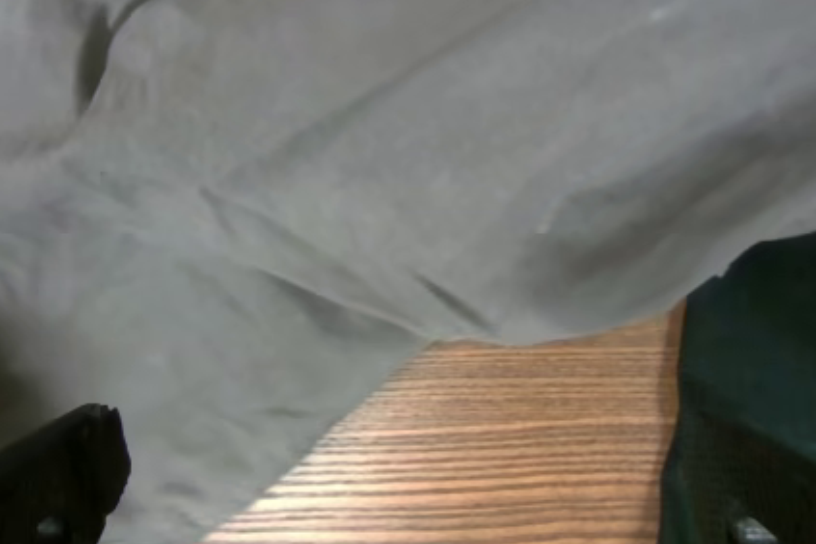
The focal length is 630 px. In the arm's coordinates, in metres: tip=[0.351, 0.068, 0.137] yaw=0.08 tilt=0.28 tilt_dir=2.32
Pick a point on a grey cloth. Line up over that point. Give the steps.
Grey cloth: at (261, 153)
Going straight down, the gripper lands at: (472, 225)
Error right in the image ≈ -0.080 m
Error up in the image ≈ 0.024 m
Image right, in the arm's axes = (cos(yaw), sin(yaw)) = (cos(0.08), sin(0.08)) = (0.997, 0.080)
Image up, in the arm's axes = (-sin(yaw), cos(yaw)) = (-0.080, 0.997)
Move = error right × image right + error up × image up = -0.080 × (0.997, 0.080) + 0.024 × (-0.080, 0.997) = (-0.082, 0.018) m
Target = tip + move = (0.351, 0.068) + (-0.082, 0.018) = (0.269, 0.086) m
Distance to move = √((-0.082)² + 0.018²) = 0.084 m
Lined up to begin with (within 0.02 m)? 0.084 ≥ 0.02, so no
